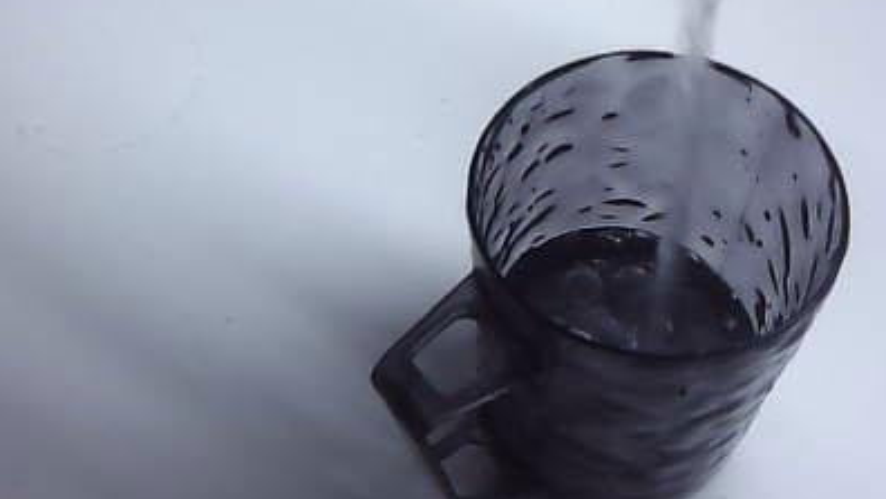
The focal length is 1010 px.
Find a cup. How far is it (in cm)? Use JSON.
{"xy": [658, 211], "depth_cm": 26.7}
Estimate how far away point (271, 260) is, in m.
0.315
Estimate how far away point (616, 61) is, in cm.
23.1
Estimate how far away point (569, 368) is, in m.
0.202
